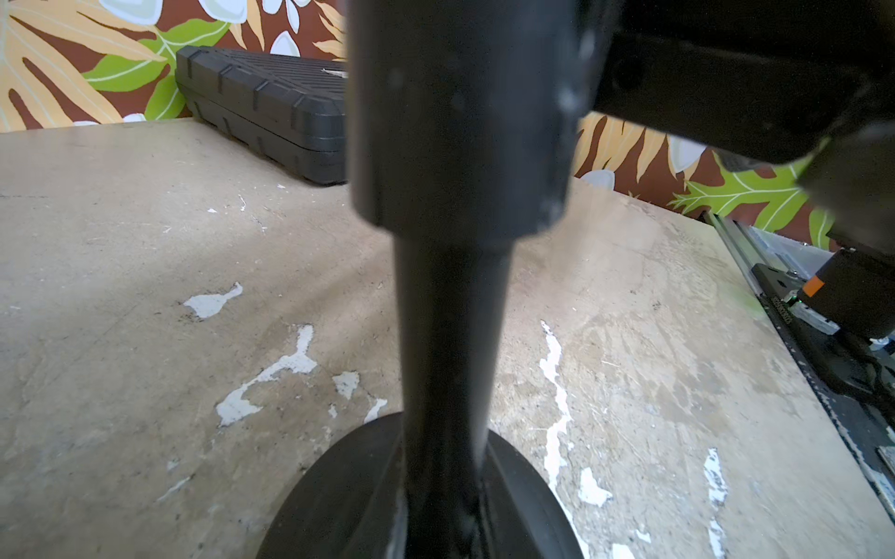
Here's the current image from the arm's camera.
| the black case at (271, 99) above/below tool axis (wrist cam) | 3.7 inches up |
| axial distance tip to the black case at (271, 99) | 11.1 inches |
| lateral move to align with the black case at (271, 99) | 6.6 inches to the left |
